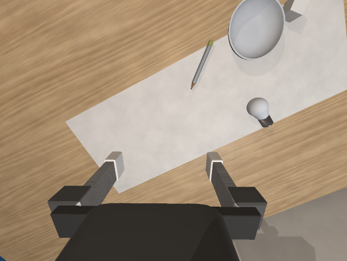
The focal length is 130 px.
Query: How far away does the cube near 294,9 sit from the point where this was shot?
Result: 251 mm
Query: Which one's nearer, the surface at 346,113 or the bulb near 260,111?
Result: the bulb near 260,111
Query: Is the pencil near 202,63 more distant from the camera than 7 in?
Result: yes
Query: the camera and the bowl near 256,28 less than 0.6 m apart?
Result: yes
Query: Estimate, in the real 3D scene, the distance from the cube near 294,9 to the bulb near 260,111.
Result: 199 mm
